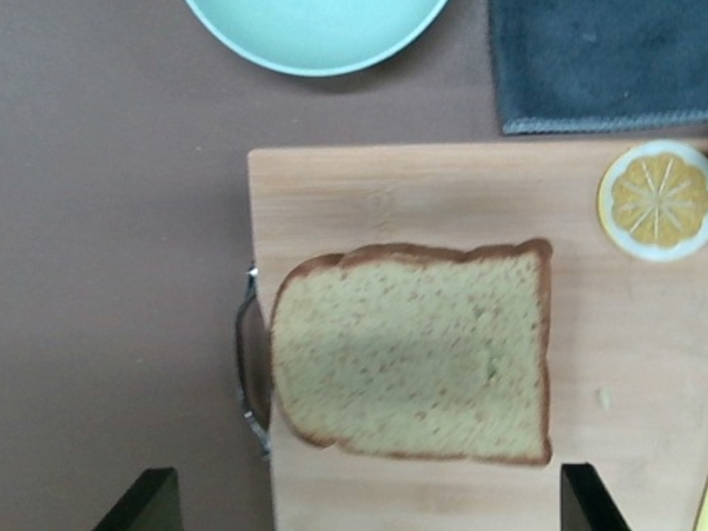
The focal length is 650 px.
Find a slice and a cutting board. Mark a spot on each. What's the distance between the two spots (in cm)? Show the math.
Slice: pixel (408, 346), depth ≈ 32.4 cm
Cutting board: pixel (638, 349), depth ≈ 32.6 cm
Offset in the image plane ≈ 11.6 cm
Depth offset = 32.6 - 32.4 = 0.2 cm
Distance = √(offset in the image plane² + depth offset²) = √(11.6² + 0.2²) = 11.6 cm
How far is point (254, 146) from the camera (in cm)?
34.2
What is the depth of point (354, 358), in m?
0.328
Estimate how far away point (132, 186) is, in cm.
35.4
